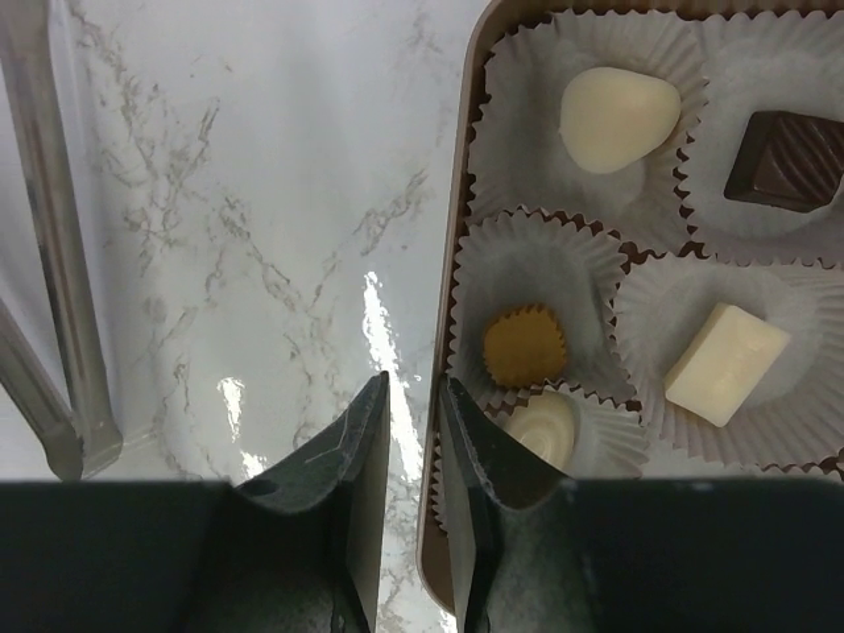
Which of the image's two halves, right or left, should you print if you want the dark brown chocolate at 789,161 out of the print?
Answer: Left
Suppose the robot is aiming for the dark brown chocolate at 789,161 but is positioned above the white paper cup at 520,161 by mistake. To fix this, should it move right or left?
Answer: Right
